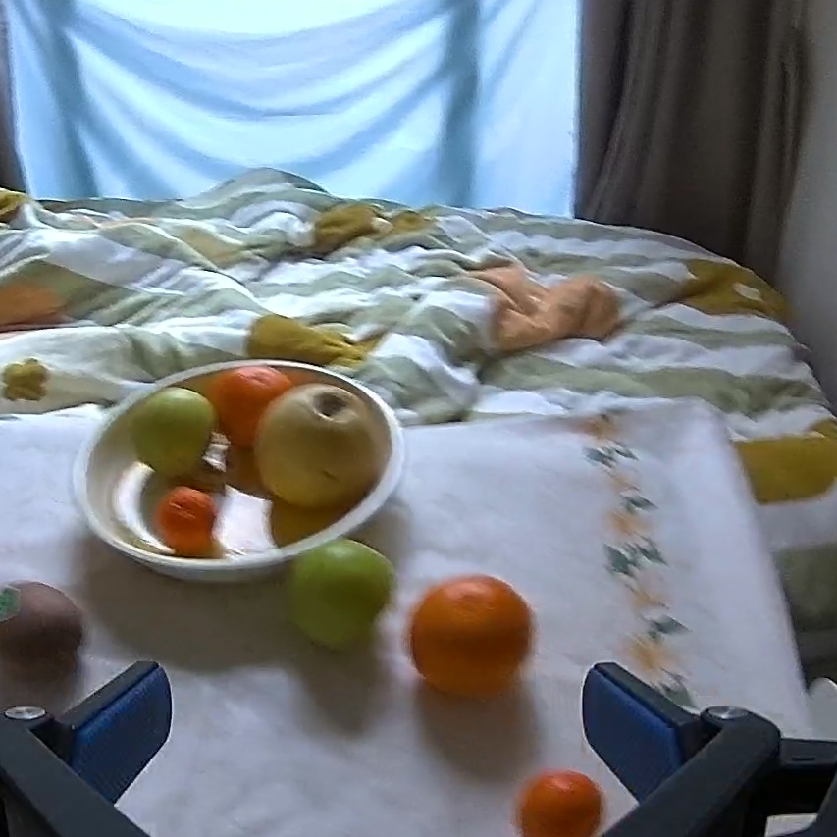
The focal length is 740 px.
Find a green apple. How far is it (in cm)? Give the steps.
Location: (341, 584)
Endpoints: (307, 635), (365, 546)
Span in the image = √((365 - 307)² + (635 - 546)²) = 106 px
Actual span ≈ 5.0 cm
Distance = focal length × actual span / span in the image = 740 × 5.0 / 106 = 34.9 cm
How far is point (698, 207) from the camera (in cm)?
132.0
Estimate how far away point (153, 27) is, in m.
1.338
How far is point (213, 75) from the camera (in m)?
1.408
